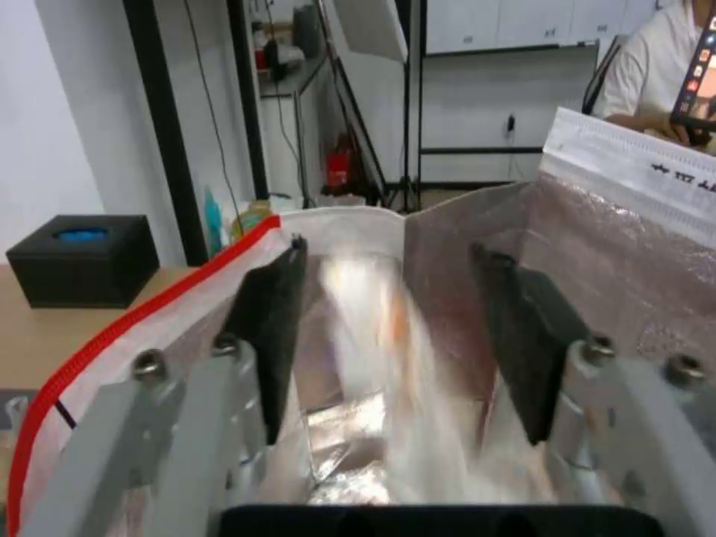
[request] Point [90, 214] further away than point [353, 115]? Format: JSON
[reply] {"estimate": false}
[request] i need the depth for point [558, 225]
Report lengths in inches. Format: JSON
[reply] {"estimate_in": 10.5}
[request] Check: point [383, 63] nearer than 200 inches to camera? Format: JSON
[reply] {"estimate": true}
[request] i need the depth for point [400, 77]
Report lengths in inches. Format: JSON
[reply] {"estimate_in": 106.5}
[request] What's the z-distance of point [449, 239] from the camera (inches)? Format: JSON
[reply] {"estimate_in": 11.1}
